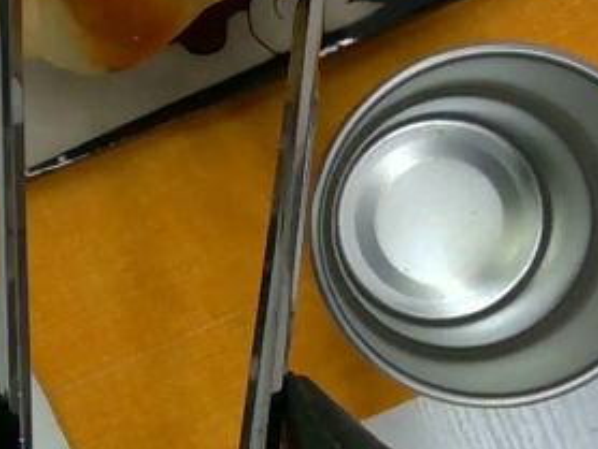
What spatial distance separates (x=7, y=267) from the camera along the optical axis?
0.26m

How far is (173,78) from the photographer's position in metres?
0.25

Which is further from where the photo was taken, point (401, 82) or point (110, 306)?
point (110, 306)

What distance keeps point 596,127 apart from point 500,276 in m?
0.07

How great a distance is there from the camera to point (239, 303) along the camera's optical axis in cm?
26.5

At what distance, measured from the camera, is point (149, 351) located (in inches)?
10.45

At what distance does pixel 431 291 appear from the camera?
0.877 ft

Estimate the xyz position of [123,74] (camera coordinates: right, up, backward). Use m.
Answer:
(-0.052, 0.045, -0.252)

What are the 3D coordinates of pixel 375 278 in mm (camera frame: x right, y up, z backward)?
(23, -17, -266)

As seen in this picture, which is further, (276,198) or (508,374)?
(276,198)

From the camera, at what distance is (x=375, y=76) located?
26.0cm

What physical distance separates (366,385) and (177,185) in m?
0.09

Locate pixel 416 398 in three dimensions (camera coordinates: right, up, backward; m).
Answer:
(0.036, -0.055, -0.271)

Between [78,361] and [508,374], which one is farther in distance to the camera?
[78,361]

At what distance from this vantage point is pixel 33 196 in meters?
0.26

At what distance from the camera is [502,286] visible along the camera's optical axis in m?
0.27

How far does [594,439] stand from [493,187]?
8.3cm

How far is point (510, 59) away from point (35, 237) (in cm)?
15.1

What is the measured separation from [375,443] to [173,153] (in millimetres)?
168

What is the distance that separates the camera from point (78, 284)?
0.26m

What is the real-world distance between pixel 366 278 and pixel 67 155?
0.10 meters
